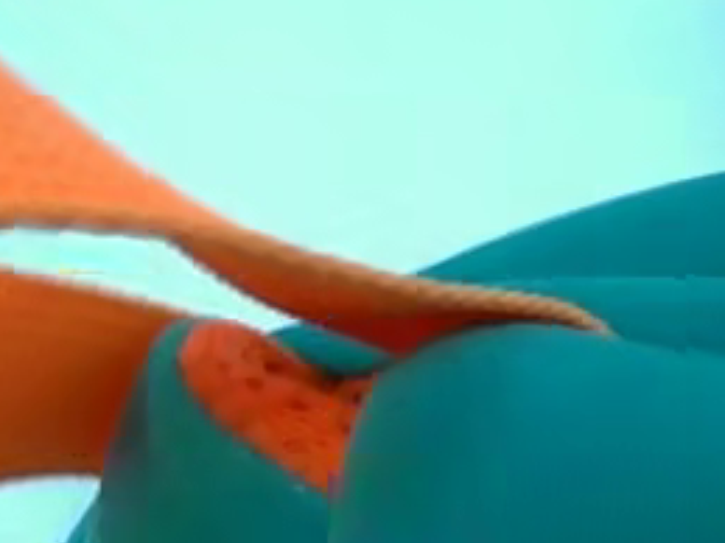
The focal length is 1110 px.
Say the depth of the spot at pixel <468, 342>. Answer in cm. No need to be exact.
approx. 7 cm
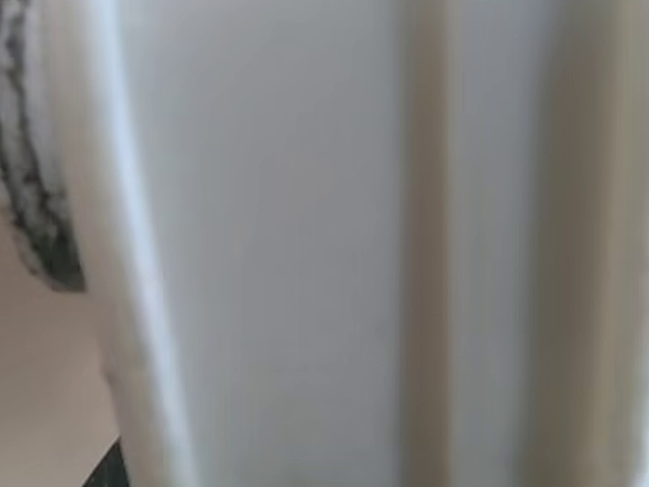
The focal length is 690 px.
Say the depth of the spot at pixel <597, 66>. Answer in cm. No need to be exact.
approx. 6 cm
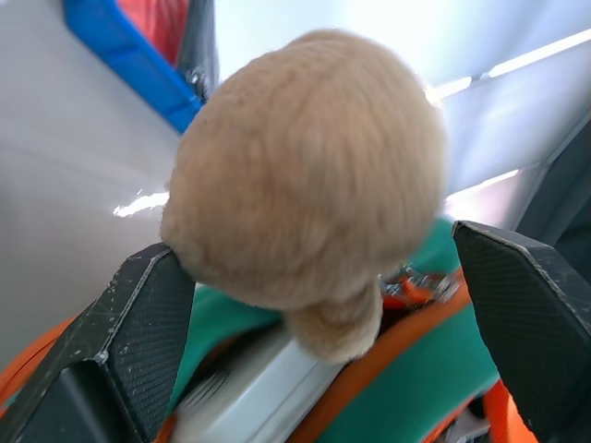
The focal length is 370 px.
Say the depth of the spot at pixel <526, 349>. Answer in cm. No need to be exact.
approx. 7 cm
